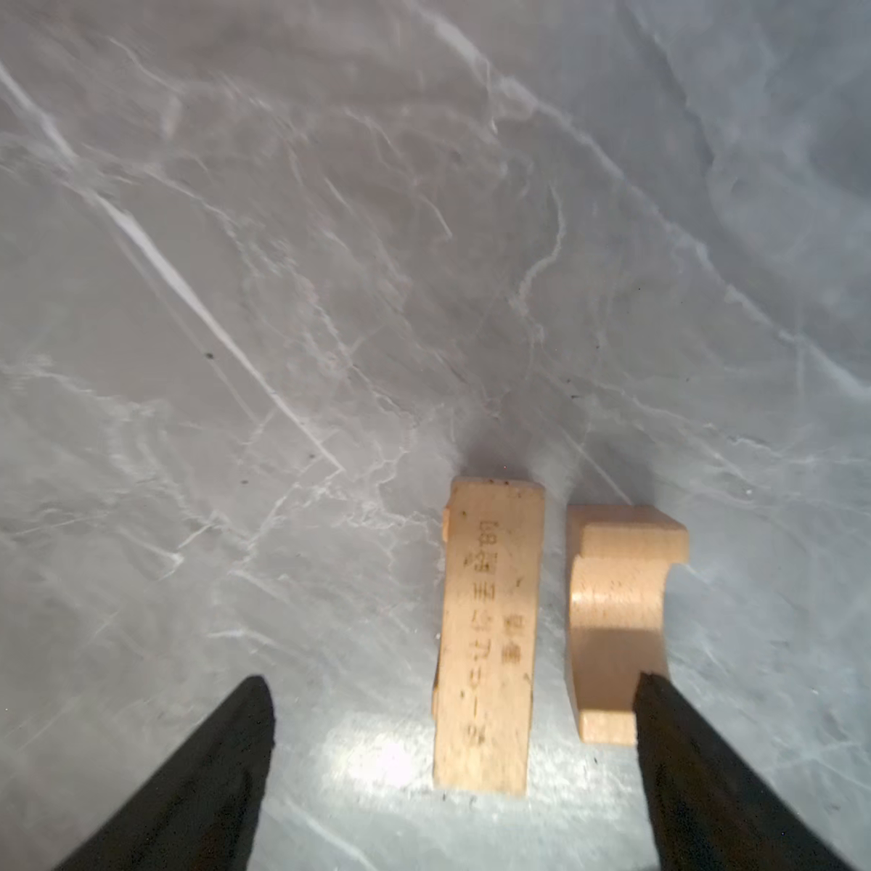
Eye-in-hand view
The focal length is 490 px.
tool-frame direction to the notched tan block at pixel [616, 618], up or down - down
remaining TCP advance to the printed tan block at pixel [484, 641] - 1.1 inches
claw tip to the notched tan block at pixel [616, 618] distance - 3.3 inches
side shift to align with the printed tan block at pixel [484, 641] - right 0.4 inches
